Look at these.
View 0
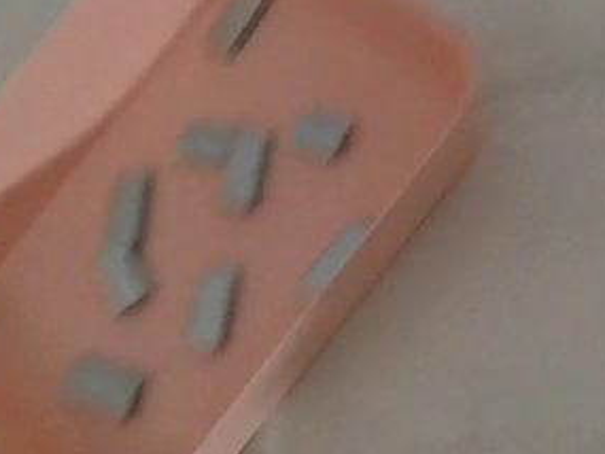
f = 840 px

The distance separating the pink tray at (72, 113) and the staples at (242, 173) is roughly 0.067 m.
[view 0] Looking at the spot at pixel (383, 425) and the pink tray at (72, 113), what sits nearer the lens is the spot at pixel (383, 425).
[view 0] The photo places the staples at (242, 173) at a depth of 0.276 m.
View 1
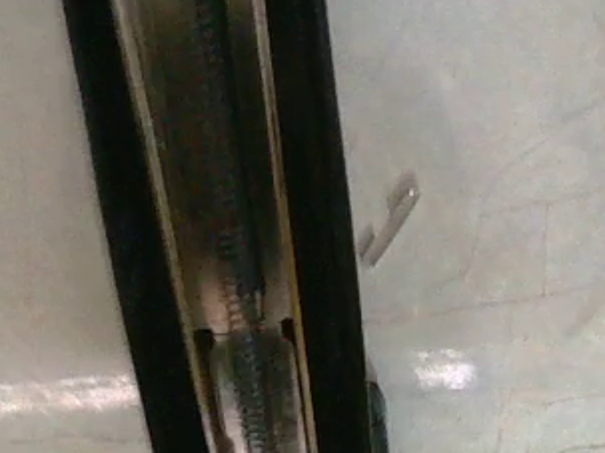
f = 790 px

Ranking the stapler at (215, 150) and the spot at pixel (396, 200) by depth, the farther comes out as the spot at pixel (396, 200).
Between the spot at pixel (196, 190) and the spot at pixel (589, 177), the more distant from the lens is the spot at pixel (589, 177).
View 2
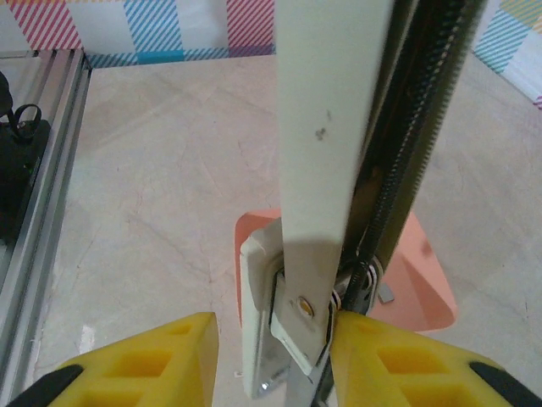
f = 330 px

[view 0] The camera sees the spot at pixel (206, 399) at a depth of 0.263 m.
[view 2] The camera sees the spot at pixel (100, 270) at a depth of 0.327 m.
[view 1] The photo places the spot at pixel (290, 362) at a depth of 0.084 m.
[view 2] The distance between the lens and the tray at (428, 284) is 0.310 m.
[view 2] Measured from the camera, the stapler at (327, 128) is 0.051 m away.
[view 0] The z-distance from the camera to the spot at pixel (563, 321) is 0.231 m.
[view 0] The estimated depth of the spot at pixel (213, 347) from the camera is 0.264 m.
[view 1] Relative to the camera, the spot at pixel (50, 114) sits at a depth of 0.094 m.
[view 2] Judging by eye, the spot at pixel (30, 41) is 0.573 m from the camera.
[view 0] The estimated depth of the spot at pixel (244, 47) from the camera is 0.293 m.
